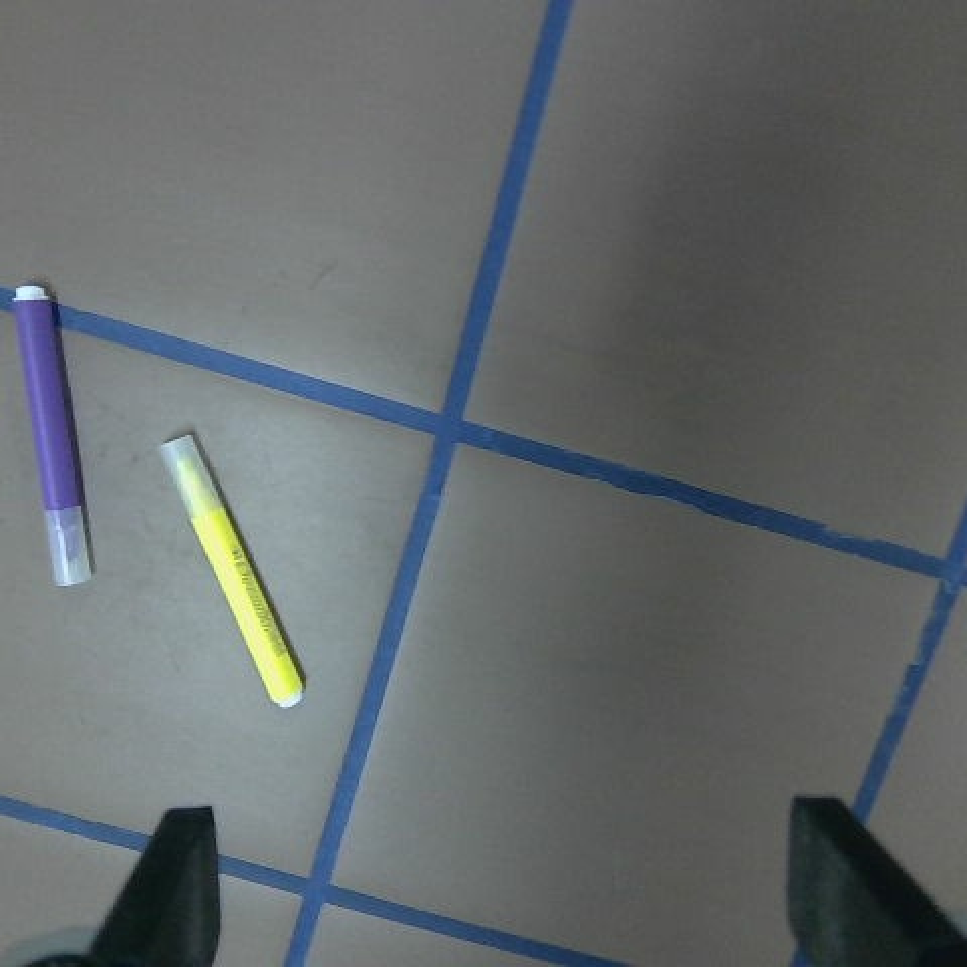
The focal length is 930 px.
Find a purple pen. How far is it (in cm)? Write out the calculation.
Pixel: (37, 317)
Opposite edges: (30, 287), (75, 582)
Span in pixels = sqrt((75 - 30)^2 + (582 - 287)^2) = 298 px
True span: about 13.3 cm
Distance from the camera = focal length * true span / span in pixels = 930 * 13.3 / 298 = 41.5 cm
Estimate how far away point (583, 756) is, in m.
0.448
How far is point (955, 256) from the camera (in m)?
0.404
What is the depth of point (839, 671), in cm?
43.9
